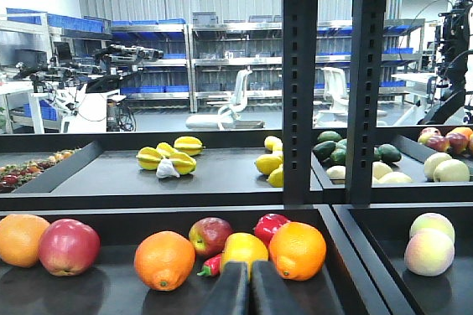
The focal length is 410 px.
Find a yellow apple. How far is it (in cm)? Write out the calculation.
Position in the image: (243, 248)
Endpoints: (223, 251), (267, 255)
Size in the image = √((267 − 223)² + (255 − 251)²) = 44 px
Physical size ≈ 7.1 cm
Distance from the camera = focal length × physical size ÷ size in the image = 410 × 7.1 ÷ 44 = 66.2 cm
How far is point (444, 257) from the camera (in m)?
0.653
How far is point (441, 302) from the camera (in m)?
0.619
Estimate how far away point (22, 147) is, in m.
1.598
